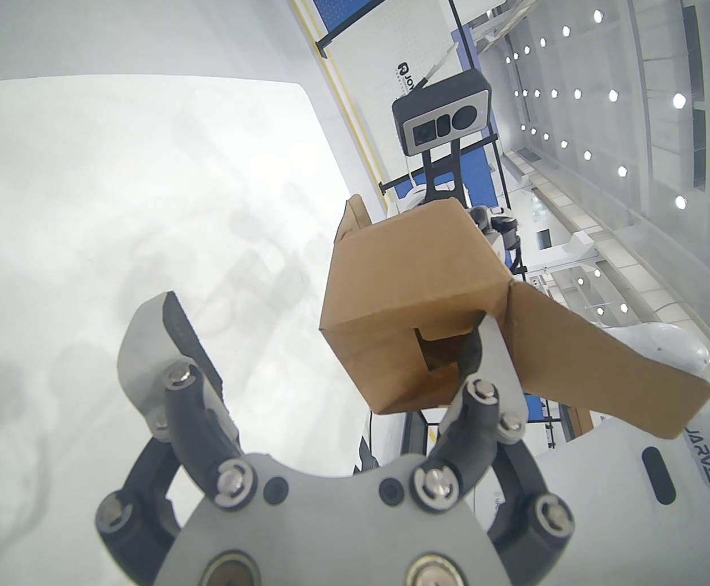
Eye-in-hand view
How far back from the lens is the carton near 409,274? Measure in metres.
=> 0.124m.
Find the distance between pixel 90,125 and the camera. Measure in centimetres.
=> 20.0cm.
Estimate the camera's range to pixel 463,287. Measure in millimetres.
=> 107mm.
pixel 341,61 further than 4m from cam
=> No.
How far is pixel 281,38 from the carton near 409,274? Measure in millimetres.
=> 2591mm.
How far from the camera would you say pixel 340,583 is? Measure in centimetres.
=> 4.3cm.
